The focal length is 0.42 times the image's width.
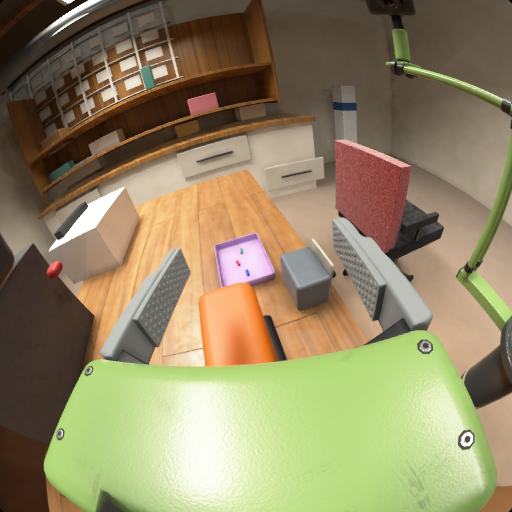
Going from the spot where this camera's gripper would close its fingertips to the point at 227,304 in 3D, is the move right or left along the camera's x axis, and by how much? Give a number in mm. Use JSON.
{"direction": "left", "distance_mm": 26}

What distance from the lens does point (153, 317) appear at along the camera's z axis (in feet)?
0.33

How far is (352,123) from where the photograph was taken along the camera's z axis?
8.600 feet

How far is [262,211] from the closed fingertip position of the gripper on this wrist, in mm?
823

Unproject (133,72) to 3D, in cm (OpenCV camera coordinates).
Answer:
(-155.1, -232.3, 172.5)

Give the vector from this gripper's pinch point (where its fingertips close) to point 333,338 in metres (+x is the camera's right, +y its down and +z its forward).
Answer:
(0.181, 0.199, 0.314)

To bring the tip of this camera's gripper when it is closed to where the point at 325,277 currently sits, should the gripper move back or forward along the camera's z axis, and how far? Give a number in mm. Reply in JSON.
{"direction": "forward", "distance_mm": 332}

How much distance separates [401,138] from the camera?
3.06 meters

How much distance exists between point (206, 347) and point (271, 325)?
0.09 metres

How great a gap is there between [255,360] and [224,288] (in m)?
0.08

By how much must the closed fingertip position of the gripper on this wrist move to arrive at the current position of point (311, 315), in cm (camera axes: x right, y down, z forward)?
(14.0, 15.6, 37.5)

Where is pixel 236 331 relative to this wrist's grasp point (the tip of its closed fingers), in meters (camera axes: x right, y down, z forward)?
(-0.016, 0.068, 0.024)

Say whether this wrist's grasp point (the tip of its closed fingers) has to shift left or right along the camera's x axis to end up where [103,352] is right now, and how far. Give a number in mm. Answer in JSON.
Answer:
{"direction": "left", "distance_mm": 66}

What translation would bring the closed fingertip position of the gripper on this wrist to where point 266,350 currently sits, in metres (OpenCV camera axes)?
(0.008, 0.078, 0.009)

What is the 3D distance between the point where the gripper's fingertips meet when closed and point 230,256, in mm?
607

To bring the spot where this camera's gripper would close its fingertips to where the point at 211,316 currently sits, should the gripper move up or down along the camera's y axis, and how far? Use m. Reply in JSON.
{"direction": "down", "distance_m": 0.060}

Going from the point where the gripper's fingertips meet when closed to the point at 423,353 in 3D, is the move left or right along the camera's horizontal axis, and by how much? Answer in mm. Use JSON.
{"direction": "right", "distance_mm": 37}

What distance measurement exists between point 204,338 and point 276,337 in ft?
0.26

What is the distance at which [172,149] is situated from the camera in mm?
1930

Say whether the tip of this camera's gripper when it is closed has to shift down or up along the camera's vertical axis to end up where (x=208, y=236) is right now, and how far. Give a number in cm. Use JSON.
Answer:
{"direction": "up", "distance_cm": 7.4}
